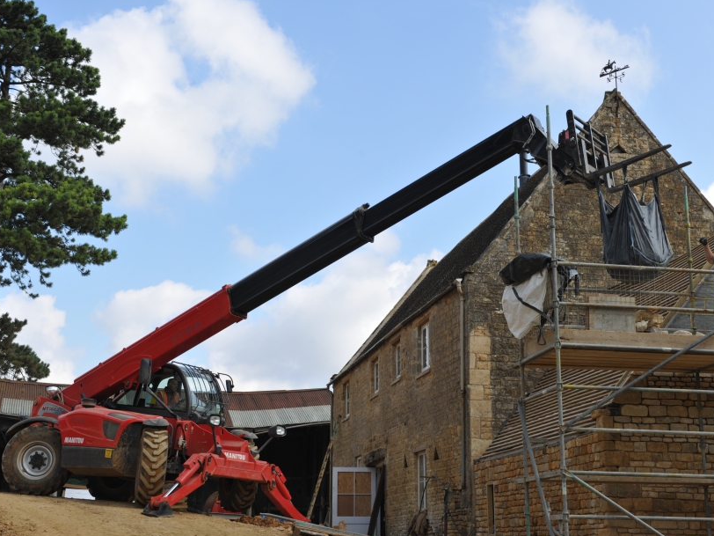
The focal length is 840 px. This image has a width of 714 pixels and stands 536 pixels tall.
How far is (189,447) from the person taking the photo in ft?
41.8

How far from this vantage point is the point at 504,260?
17174mm

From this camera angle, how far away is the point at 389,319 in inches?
1035

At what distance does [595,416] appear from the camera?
1213cm

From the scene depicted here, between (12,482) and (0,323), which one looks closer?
(12,482)

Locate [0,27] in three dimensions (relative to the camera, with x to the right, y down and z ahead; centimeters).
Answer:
(-1140, -768, 2702)

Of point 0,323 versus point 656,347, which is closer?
point 656,347

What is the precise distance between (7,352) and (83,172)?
6242mm

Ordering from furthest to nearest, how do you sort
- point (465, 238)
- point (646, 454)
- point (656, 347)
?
point (465, 238) > point (646, 454) > point (656, 347)

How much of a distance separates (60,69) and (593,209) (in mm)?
17821

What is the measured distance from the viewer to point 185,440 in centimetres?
1279

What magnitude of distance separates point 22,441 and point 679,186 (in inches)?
569

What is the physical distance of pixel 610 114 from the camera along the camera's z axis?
1927cm

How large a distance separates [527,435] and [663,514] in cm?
263

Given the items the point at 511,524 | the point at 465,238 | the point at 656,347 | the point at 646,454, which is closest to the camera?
the point at 656,347

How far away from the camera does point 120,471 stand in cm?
1183

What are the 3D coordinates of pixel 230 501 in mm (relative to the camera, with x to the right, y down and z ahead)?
(-1976, 3652, 13141)

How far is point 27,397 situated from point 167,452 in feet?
41.7

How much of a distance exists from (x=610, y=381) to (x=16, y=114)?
21016 mm

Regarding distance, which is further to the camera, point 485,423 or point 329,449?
point 329,449

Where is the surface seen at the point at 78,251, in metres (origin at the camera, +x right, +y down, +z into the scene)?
(-8.39, -0.50, 25.40)

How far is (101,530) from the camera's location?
9902 mm

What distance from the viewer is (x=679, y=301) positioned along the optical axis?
1336 cm
